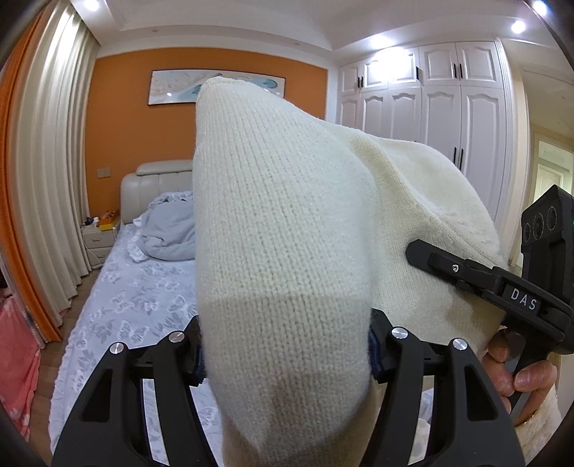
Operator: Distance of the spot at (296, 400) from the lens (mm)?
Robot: 60mm
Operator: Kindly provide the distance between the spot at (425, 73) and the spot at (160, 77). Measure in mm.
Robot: 2496mm
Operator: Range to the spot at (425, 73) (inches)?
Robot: 49.3in
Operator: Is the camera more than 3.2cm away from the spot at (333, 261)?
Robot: yes
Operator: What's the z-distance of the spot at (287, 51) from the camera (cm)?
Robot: 196.8cm
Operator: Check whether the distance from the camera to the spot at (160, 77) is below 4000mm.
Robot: yes
